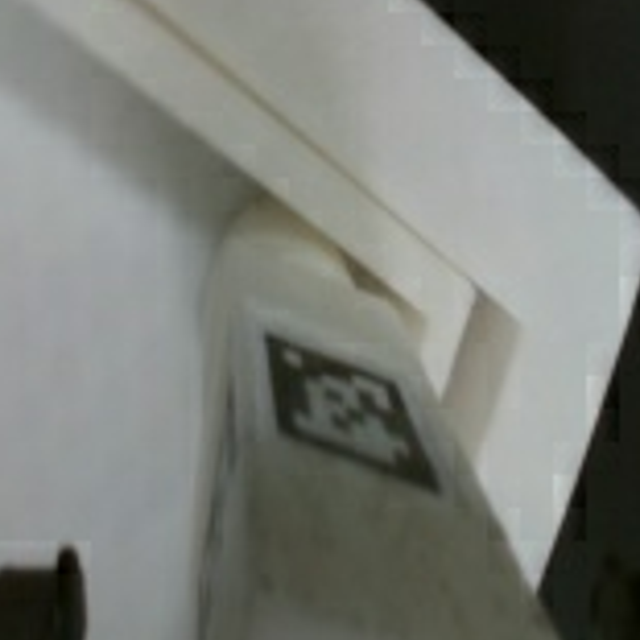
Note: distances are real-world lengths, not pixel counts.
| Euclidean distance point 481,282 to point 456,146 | 1.6cm. |
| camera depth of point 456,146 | 11.6cm. |
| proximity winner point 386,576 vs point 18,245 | Point 386,576. |
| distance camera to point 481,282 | 12.1cm. |
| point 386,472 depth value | 7.8cm. |
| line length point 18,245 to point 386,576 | 9.8cm. |
